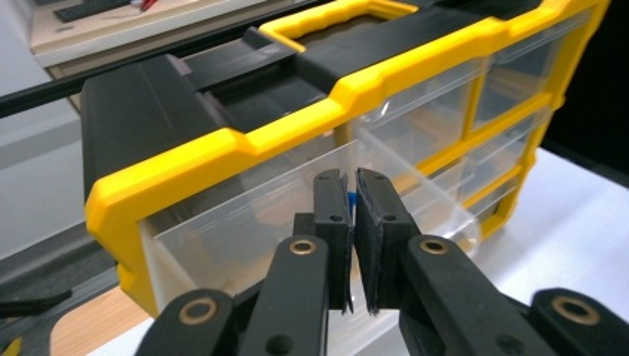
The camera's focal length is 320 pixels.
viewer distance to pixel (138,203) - 5.3 inches
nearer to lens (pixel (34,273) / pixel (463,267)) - Pixel (463,267)
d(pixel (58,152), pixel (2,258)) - 21.1 inches
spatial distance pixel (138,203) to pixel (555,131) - 50.7 inches
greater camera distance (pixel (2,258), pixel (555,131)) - Pixel (2,258)
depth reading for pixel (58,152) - 46.6 inches
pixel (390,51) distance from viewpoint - 7.6 inches
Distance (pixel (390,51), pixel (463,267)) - 6.3 inches
